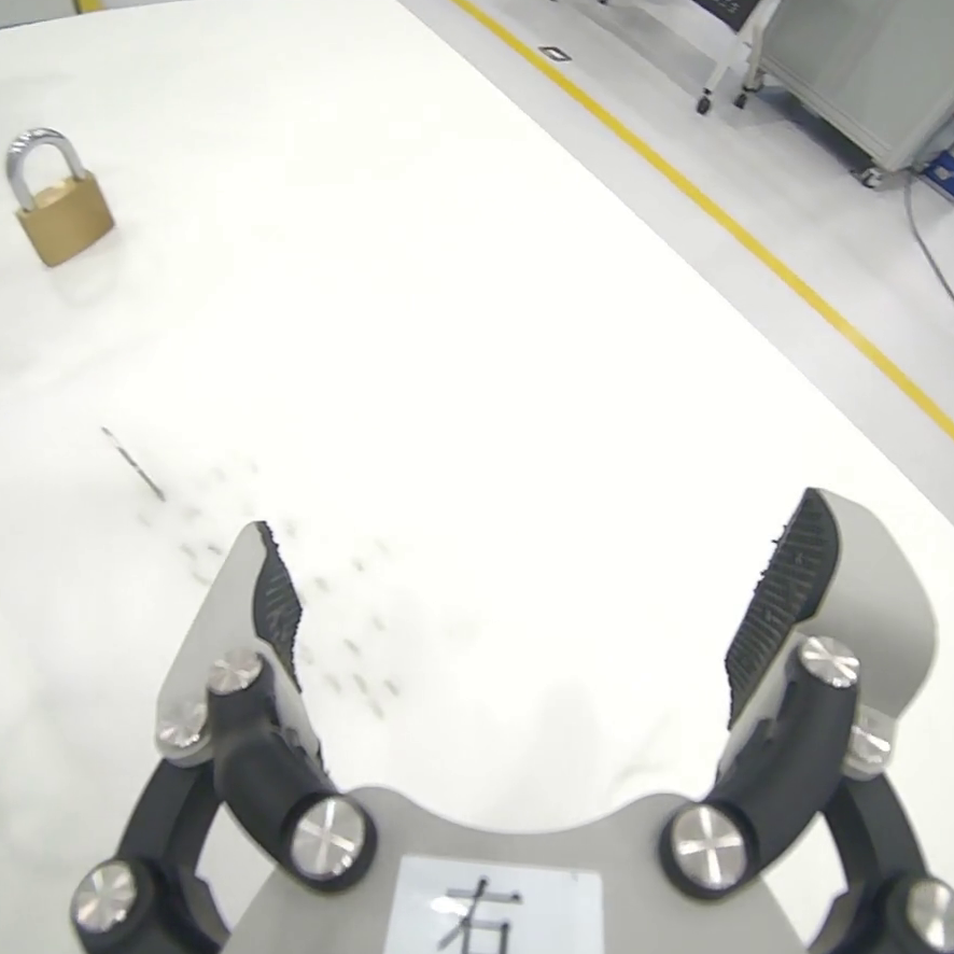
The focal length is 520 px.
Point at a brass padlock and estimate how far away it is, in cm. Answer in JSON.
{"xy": [61, 206], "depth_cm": 24.5}
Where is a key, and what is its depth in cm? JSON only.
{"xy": [135, 462], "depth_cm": 22.4}
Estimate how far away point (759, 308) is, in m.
1.709
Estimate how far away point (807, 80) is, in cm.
245.8
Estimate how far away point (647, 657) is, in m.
0.243
